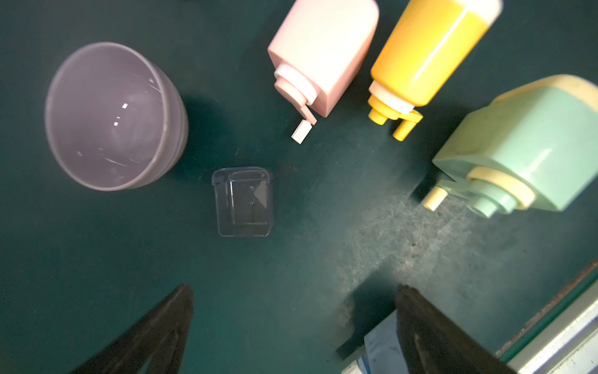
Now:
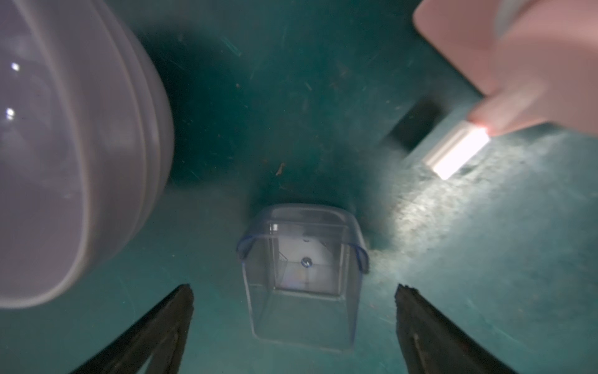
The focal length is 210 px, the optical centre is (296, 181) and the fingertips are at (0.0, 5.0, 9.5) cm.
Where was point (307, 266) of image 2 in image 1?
[252, 204]
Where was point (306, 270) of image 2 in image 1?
[251, 207]
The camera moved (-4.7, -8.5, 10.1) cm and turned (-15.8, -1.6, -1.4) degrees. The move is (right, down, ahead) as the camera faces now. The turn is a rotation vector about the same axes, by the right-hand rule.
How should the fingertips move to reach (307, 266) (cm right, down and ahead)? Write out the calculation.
Match in image 1: (252, 204)
Lens distortion: small
Without the rotation = (252, 204) rotated by (15.8, 1.6, 1.4) degrees = (258, 145)
Parallax in y = 145 − 266 = -121 px
Pixels from centre = 145 − 181 = -36 px
Depth = (focal length × move down − pixels from centre × move ahead) ÷ parallax = (210 × (-8.5) − (-36) × 10.1) ÷ (-121) = (-1785 − (-363.6)) ÷ (-121) = -1421.4 ÷ (-121) = 11.7 cm
Right of the camera ≈ 0.6 cm
Down from the camera ≈ 4.4 cm
From the fingertips = (right, down, depth) − fingertips = (0.6, 4.4, 11.7) − (0.0, 5.0, 9.5) = (0.6, -0.6, 2.2) cm
Between the fingers? no
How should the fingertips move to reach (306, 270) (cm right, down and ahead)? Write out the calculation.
Match in image 1: (251, 207)
Lens distortion: small
Without the rotation = (251, 207) rotated by (15.8, 1.6, 1.4) degrees = (257, 148)
Parallax in y = 148 − 270 = -122 px
Pixels from centre = 148 − 181 = -33 px
Depth = (focal length × move down − pixels from centre × move ahead) ÷ parallax = (210 × (-8.5) − (-33) × 10.1) ÷ (-122) = (-1785 − (-333.3)) ÷ (-122) = -1451.7 ÷ (-122) = 11.9 cm
Right of the camera ≈ 0.6 cm
Down from the camera ≈ 4.8 cm
From the fingertips = (right, down, depth) − fingertips = (0.6, 4.8, 11.9) − (0.0, 5.0, 9.5) = (0.6, -0.2, 2.4) cm
Between the fingers? no
